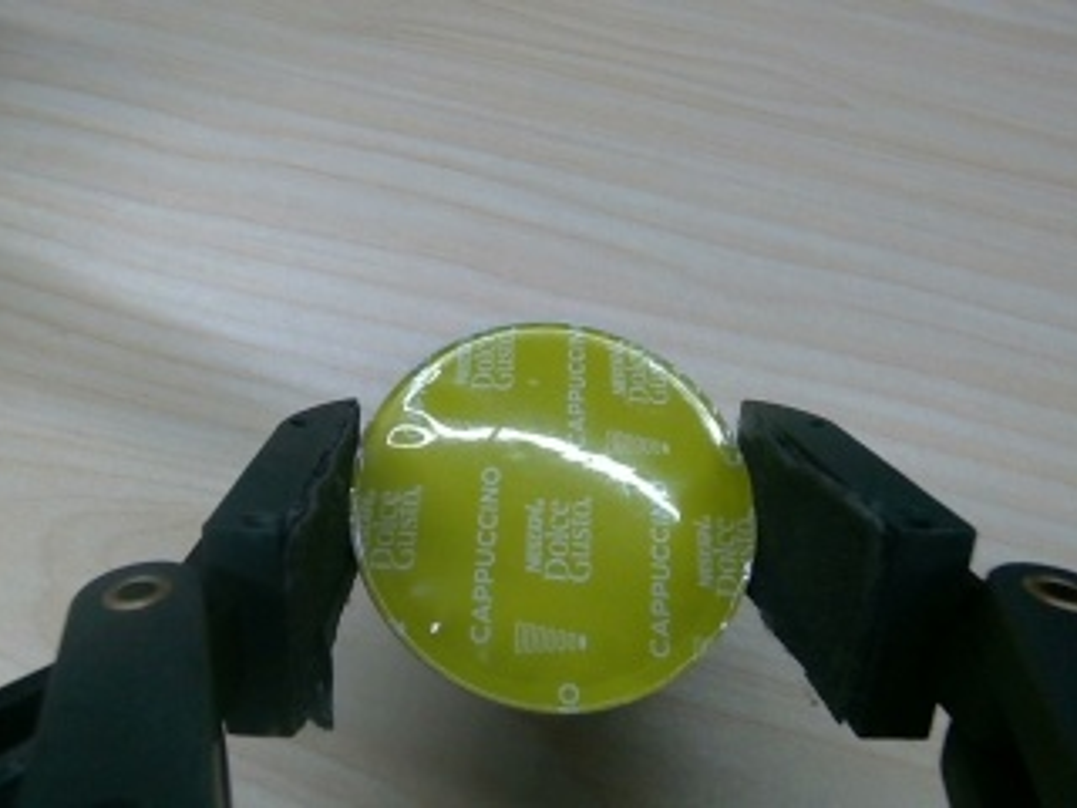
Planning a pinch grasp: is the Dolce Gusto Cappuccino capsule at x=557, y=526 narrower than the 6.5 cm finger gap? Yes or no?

Yes.

